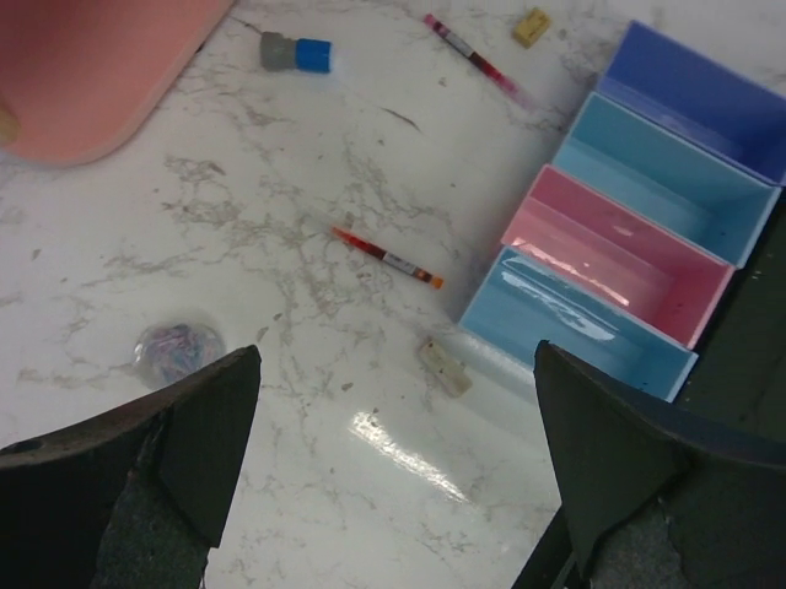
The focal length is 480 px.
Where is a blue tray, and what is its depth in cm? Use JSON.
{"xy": [522, 306], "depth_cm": 43.7}
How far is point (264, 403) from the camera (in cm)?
43.3
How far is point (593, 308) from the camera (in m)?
0.399
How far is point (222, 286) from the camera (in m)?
0.444
